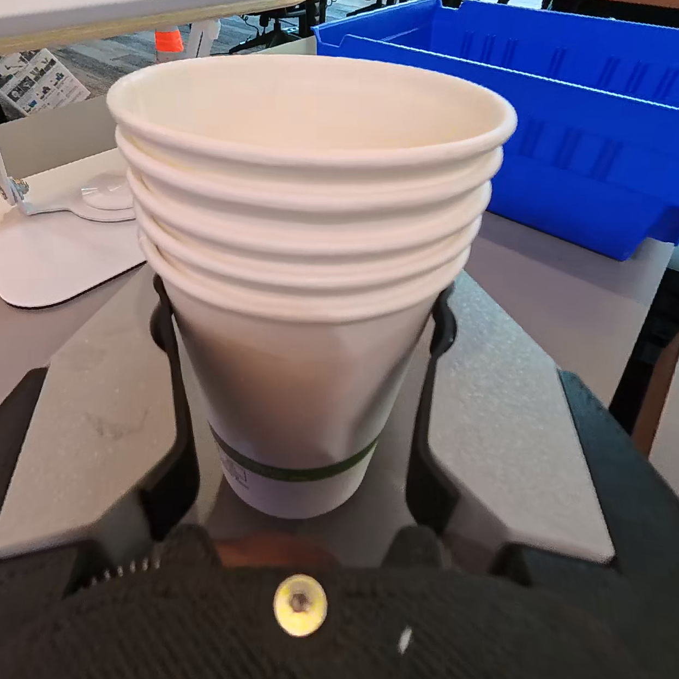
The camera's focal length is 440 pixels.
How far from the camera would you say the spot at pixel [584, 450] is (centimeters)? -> Approx. 7.8 centimeters.
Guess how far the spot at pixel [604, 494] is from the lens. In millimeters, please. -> Approx. 72 millimeters.
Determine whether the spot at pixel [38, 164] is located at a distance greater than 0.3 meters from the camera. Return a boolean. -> True
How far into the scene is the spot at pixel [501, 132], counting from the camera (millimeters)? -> Approx. 79 millimeters.
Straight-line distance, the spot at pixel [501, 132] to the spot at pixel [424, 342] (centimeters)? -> Approx. 18.0 centimeters.
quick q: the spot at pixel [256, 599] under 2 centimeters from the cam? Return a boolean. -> False
